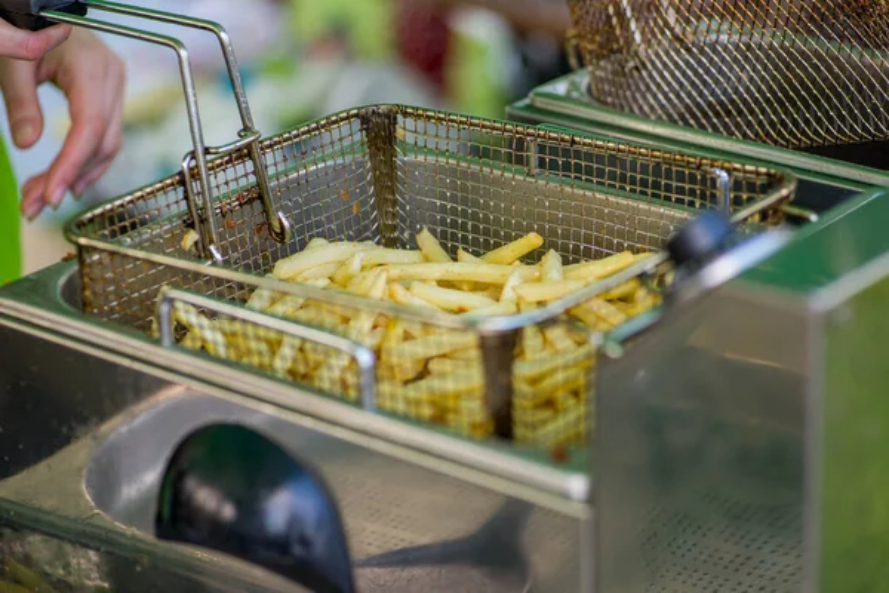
**depth of the metal fryer basket at (394, 208)
(Unit: millimetres)**
869

**Depth reading at the spot at (335, 415), in millimetres?**
663

**How far is the spot at (833, 270) from me, looking through this camera, in millimetres?**
651

**The spot at (384, 344) — depth, in millimetres?**
693

**Please report the distance between the lens and the spot at (14, 197). (Unit: millimetres)**
1046

